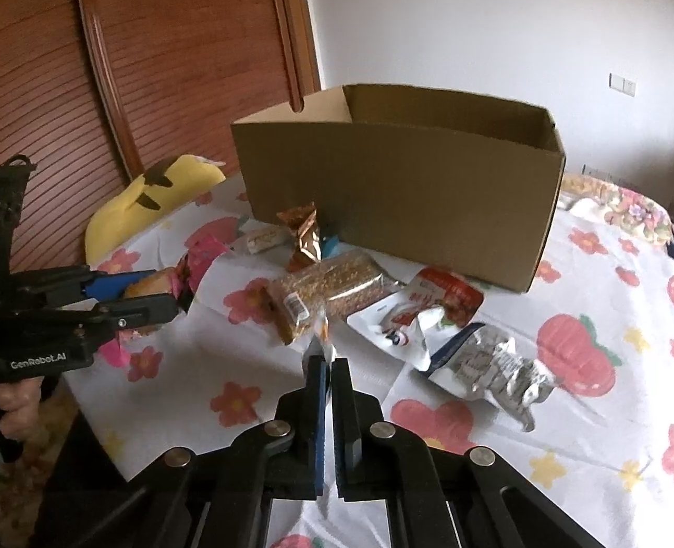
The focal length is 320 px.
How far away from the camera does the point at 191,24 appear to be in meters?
0.628

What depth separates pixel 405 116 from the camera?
41.7 centimetres

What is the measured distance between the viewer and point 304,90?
1.110m

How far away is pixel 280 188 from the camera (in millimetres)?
314

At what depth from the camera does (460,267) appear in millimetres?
259

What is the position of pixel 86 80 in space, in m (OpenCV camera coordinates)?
(-0.593, -0.474, 0.483)

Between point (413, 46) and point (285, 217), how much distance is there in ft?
6.209

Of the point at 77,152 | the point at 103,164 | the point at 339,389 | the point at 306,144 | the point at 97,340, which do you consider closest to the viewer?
the point at 339,389

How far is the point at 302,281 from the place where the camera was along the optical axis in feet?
0.796

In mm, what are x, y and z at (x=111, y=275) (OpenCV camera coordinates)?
(-159, 0, 187)

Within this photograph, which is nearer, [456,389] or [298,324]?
[456,389]

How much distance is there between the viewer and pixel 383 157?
0.232 metres

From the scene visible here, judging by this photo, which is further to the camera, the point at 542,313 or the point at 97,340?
the point at 542,313

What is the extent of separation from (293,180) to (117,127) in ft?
2.040

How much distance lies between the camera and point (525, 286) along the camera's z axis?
233 millimetres

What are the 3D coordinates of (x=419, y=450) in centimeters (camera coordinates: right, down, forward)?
(2.1, 4.3, 6.8)

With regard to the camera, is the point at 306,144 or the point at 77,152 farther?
the point at 77,152

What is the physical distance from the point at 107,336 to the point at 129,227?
56.6cm

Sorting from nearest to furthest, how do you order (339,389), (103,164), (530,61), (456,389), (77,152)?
(339,389)
(456,389)
(77,152)
(103,164)
(530,61)

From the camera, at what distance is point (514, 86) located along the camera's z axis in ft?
4.549

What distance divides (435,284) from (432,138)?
0.108 m

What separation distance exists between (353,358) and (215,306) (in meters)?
0.130

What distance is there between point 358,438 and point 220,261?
0.907 feet
